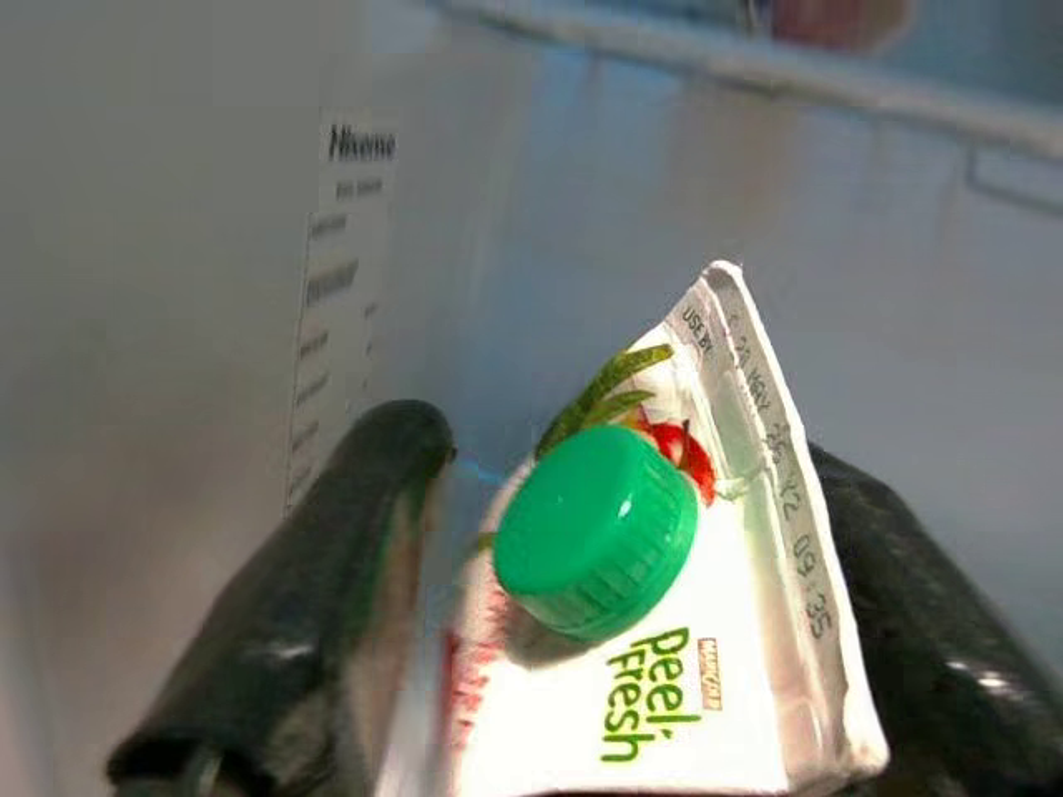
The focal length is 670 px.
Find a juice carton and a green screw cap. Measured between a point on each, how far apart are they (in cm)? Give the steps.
Juice carton: pixel (698, 679), depth ≈ 6.9 cm
Green screw cap: pixel (595, 530), depth ≈ 7.5 cm
Offset across the image ≈ 1.7 cm
Depth offset = 7.5 − 6.9 = 0.6 cm
Total distance = √(offset across the image² + depth offset²) = √(1.7² + 0.6²) = 1.8 cm
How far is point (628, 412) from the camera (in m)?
0.095
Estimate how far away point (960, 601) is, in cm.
6.0
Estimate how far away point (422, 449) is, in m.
0.086
